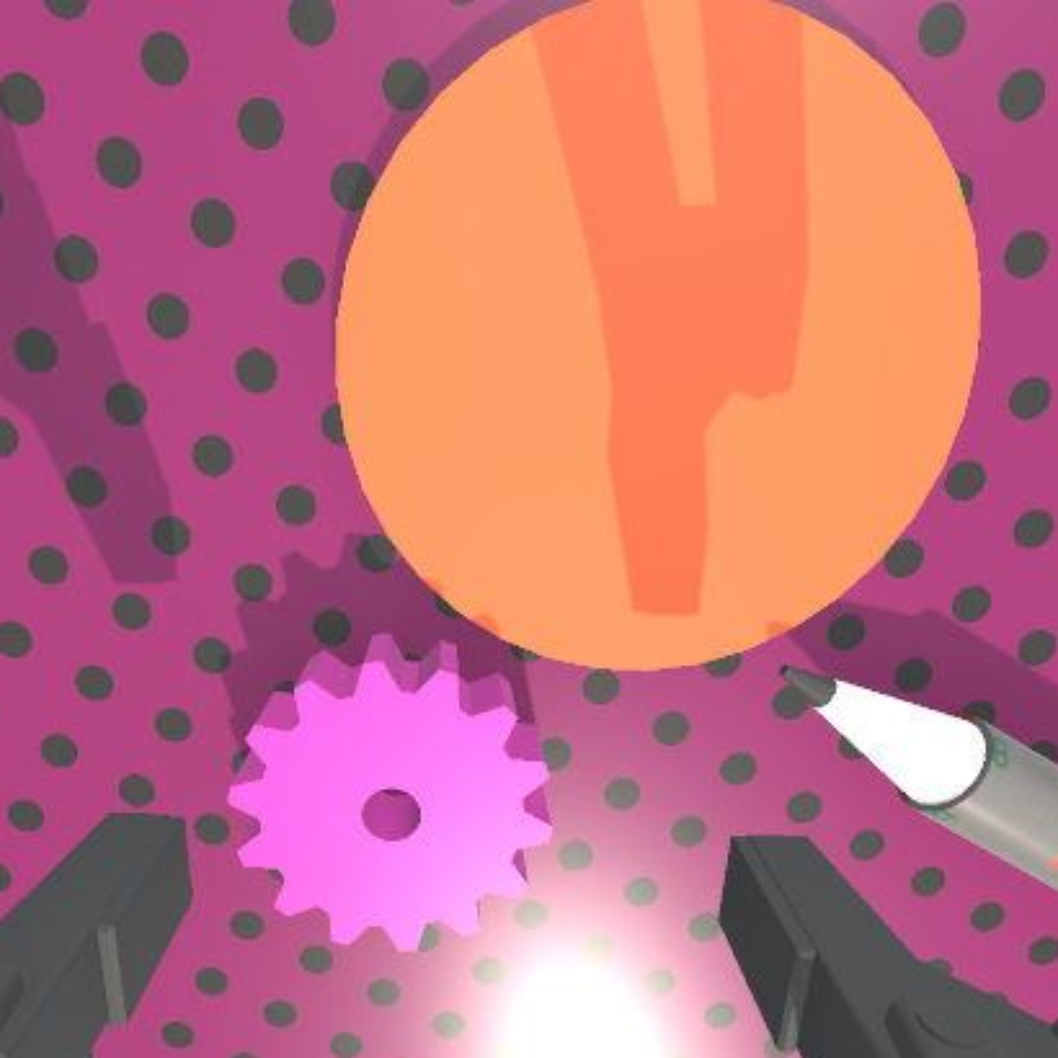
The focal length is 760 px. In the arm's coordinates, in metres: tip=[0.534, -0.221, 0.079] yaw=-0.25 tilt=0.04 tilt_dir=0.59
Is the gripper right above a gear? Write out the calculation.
Gear: pixel (390, 837)
Where the gripper would land: (454, 798)
Error right in the picture ≈ -0.009 m
Error up in the picture ≈ -0.008 m
Picture right, in the arm's axes = (cos(yaw), sin(yaw)) = (cos(-0.25), sin(-0.25)) = (0.969, -0.247)
Picture up, in the arm's axes = (-sin(yaw), cos(yaw)) = (0.247, 0.969)
Move = error right × picture right + error up × picture up = -0.009 × (0.969, -0.247) + (-0.008) × (0.247, 0.969) = (-0.011, -0.006) m
Target = tip + move = (0.534, -0.221) + (-0.011, -0.006) = (0.523, -0.227) m
Length of the move = √((-0.011)² + (-0.006)²) = 0.013 m
Lined up (within 0.02 m)? 0.013 < 0.02, so yes
